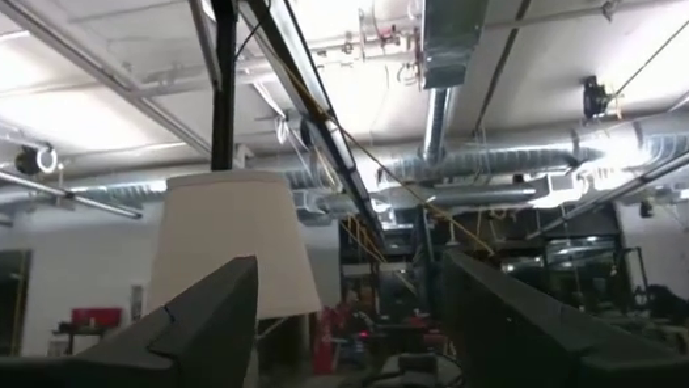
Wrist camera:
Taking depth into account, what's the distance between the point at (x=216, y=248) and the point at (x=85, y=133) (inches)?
around 172.3 inches
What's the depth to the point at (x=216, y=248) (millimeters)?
around 556 millimeters
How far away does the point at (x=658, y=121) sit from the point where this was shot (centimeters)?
around 436.3 centimeters
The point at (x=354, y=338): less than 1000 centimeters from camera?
yes
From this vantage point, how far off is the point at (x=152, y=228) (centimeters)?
around 553.4 centimeters
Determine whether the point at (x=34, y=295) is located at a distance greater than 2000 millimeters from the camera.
yes
